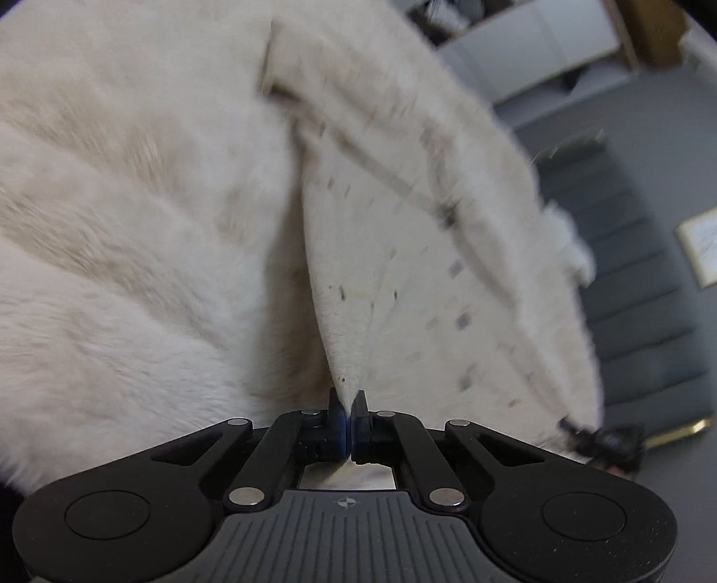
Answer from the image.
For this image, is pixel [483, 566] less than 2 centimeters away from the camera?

Nope

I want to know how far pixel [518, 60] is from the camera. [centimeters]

174.2 centimeters

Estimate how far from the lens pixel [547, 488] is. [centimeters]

5.8 centimeters

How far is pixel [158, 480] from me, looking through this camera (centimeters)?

5.7 centimeters

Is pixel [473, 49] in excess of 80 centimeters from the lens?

Yep

